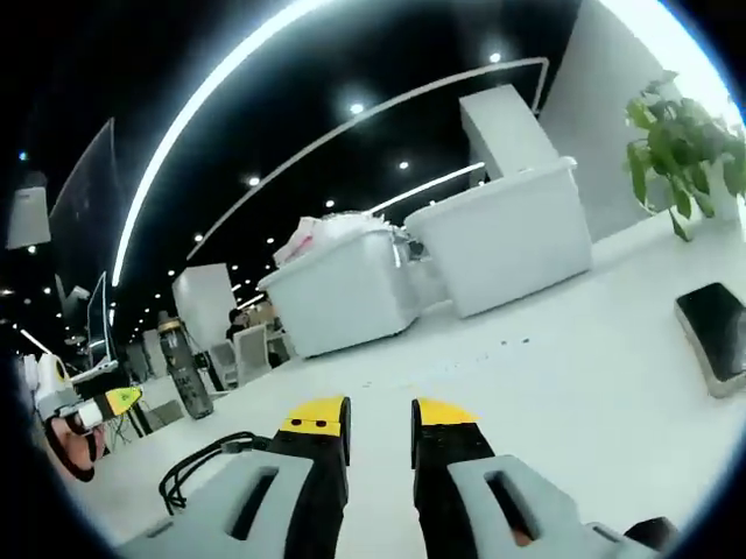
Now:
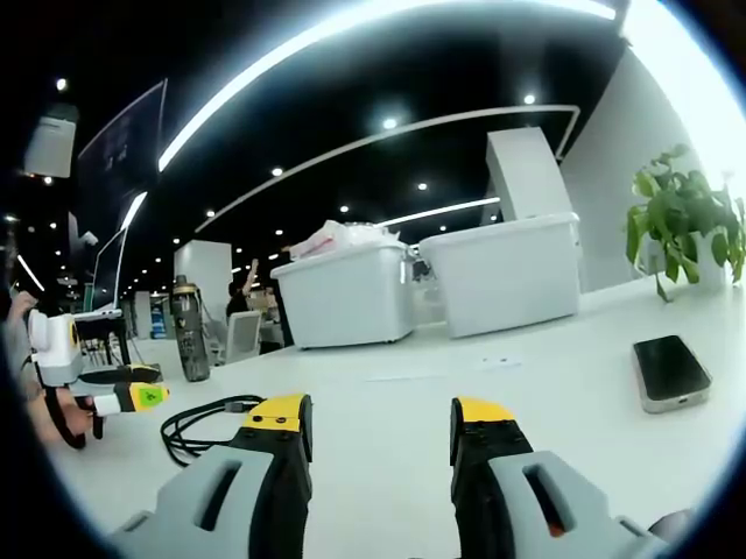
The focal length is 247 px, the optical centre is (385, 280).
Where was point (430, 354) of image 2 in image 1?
[440, 343]
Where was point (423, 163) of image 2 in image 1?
[400, 142]
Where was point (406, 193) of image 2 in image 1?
[388, 175]
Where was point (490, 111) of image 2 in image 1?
[457, 76]
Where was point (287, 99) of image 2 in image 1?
[249, 107]
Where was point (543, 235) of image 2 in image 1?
[541, 187]
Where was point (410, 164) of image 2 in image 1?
[388, 146]
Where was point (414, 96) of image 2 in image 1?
[377, 75]
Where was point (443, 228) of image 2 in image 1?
[432, 202]
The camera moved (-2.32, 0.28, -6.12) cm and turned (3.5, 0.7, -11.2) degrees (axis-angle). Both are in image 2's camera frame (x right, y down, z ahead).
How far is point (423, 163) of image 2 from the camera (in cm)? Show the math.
Same point in image 1: (400, 142)
Lens distortion: too large to triangulate
Depth ≈ 352.2 cm
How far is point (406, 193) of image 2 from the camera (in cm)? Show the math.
Same point in image 1: (388, 175)
Lens distortion: small
Without the rotation = (388, 175) rotated by (-3.5, -0.7, 11.2) degrees = (403, 195)
Shift in x = 403 - 406 = -3 px, too small to triangulate
Depth ≈ 440.1 cm
